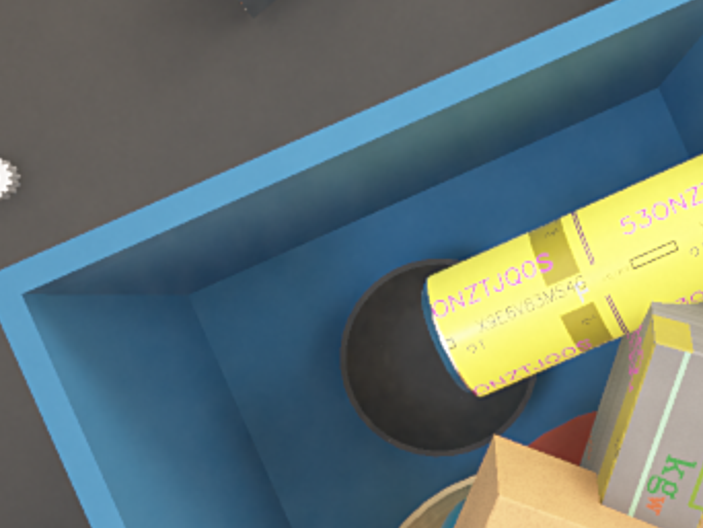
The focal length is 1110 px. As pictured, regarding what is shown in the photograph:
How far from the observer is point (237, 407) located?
2.011 feet

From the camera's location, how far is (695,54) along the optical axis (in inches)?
19.44

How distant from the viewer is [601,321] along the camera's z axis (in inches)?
16.41

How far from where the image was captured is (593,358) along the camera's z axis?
593mm

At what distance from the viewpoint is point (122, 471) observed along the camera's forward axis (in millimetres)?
418

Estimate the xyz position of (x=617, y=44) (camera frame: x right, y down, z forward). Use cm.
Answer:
(9.9, -8.2, 40.6)

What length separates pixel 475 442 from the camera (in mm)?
569

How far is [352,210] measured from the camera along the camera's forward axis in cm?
56.0

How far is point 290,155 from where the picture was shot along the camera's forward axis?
39.5 cm

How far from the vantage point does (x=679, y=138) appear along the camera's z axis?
23.26 inches
